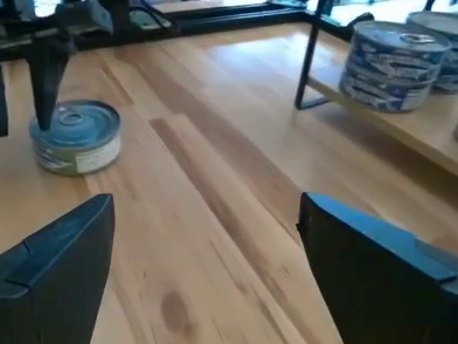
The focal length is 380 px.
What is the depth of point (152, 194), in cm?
33.4
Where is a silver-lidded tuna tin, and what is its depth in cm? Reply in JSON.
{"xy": [77, 148], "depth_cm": 33.1}
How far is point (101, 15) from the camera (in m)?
0.305
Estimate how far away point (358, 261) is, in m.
0.078
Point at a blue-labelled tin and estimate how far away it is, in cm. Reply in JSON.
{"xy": [398, 50], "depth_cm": 34.0}
